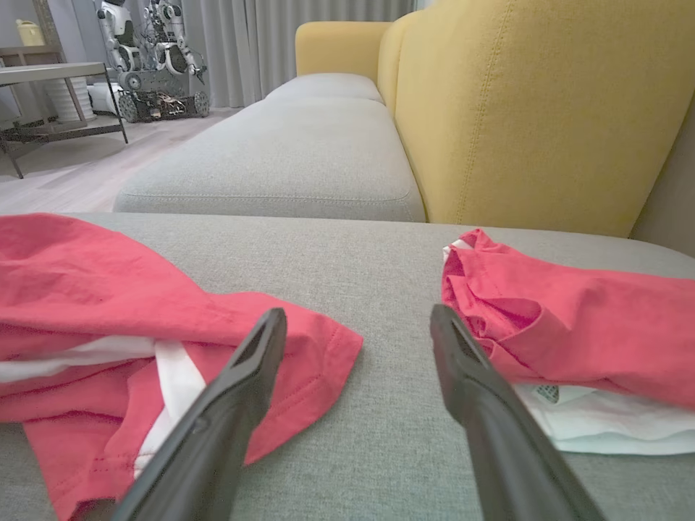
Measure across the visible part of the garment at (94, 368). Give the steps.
Real size ≈ 14.3 cm
Edges: (47, 485), (144, 246)
Size in pixels = √((144 − 47)² + (485 − 246)²) = 258 px
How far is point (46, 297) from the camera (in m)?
0.187
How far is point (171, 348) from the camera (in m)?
0.174
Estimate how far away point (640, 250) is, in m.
0.409
